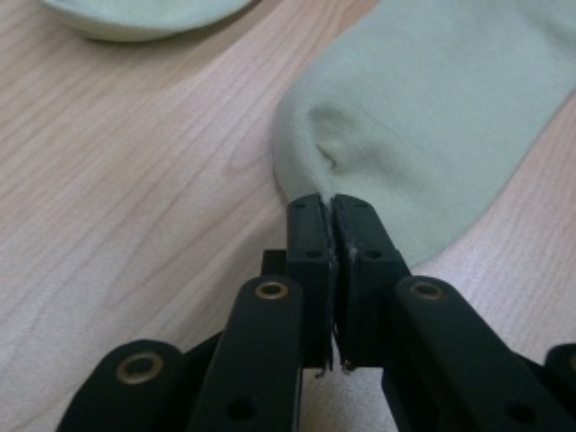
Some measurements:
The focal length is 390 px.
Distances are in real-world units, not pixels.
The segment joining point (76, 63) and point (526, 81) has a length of 15.6 cm.
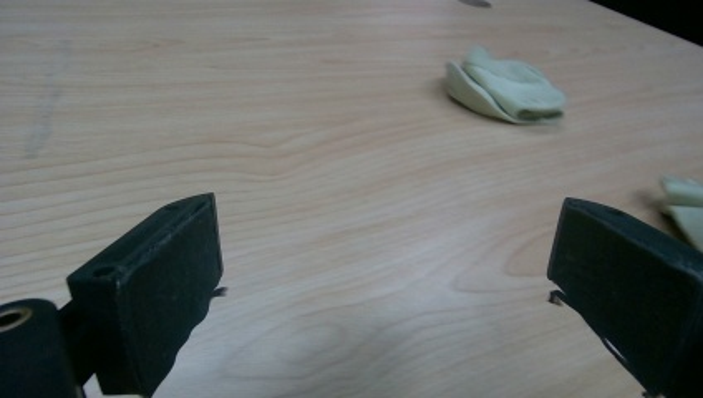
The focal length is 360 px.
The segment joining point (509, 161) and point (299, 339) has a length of 17.4 cm.
